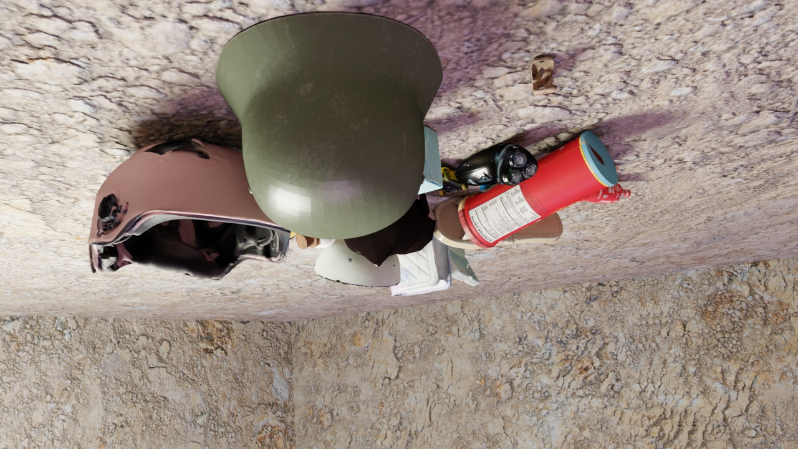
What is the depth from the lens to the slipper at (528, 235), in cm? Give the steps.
Edge pixels: (432, 212), (561, 234)
Real span across the view ≈ 23.4 cm
Apparent span = √((561 − 432)² + (234 − 212)²) = 131 px
Focal length ≈ 570 px
Distance from the camera = focal length × real span ÷ apparent span = 570 × 23.4 ÷ 131 = 101.8 cm
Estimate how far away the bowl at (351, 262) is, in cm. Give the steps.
Edge pixels: (318, 255), (400, 277)
Real span across the view ≈ 15.0 cm
Apparent span = √((400 − 318)² + (277 − 255)²) = 85 px
Distance from the camera = focal length × real span ÷ apparent span = 570 × 15.0 ÷ 85 = 100.6 cm
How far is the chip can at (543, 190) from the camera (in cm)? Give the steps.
Edge pixels: (464, 228), (609, 153)
Real span across the view ≈ 23.4 cm
Apparent span = √((609 − 464)² + (228 − 153)²) = 163 px
Distance from the camera = focal length × real span ÷ apparent span = 570 × 23.4 ÷ 163 = 81.8 cm
